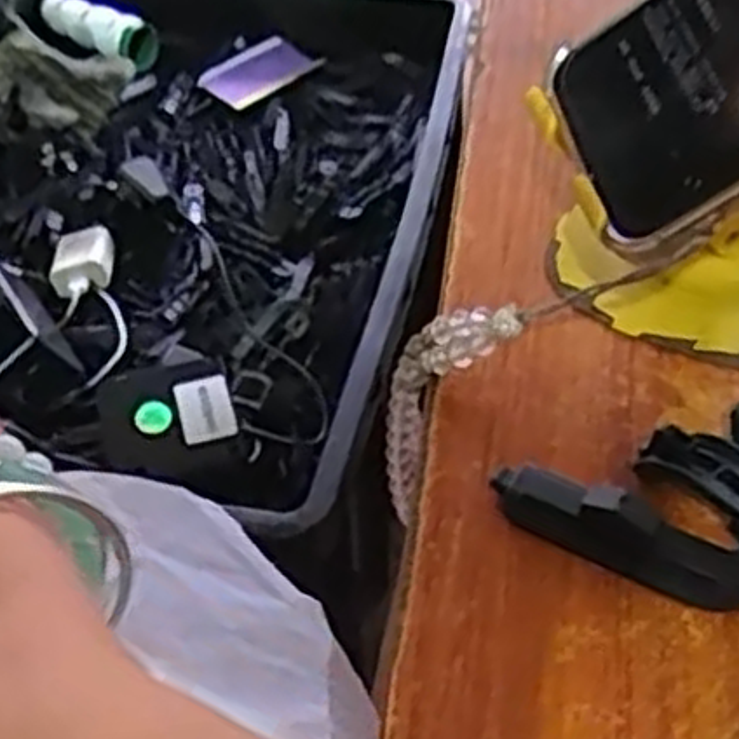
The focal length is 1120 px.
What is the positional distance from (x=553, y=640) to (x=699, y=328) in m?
0.117

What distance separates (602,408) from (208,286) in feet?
1.894

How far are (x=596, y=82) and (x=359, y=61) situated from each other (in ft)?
2.436

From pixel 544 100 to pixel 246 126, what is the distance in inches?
27.23

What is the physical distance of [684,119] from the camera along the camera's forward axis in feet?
0.971

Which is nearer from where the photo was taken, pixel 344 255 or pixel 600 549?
pixel 600 549

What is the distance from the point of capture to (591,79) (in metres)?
0.323

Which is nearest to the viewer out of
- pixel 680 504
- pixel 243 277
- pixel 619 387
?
pixel 680 504

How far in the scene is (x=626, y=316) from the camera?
0.337 m

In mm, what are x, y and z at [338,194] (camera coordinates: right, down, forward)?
(-21, -136, 899)

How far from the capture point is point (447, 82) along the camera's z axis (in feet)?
3.095

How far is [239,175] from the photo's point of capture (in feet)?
3.122

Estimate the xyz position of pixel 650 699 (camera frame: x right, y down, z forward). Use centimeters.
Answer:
(6.6, 7.7, 25.1)

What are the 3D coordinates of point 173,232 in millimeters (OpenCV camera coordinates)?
(-147, -103, 894)

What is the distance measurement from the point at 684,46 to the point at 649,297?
76mm

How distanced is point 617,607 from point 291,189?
0.694 m

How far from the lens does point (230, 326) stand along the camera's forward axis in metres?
0.820

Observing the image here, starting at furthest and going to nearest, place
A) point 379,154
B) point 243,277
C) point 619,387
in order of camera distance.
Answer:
point 379,154, point 243,277, point 619,387

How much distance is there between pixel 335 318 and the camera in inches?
32.78

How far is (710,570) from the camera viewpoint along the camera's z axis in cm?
26.7

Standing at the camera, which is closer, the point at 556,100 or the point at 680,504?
the point at 680,504

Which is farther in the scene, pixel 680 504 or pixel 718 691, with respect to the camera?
pixel 680 504

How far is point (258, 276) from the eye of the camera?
85.8 cm
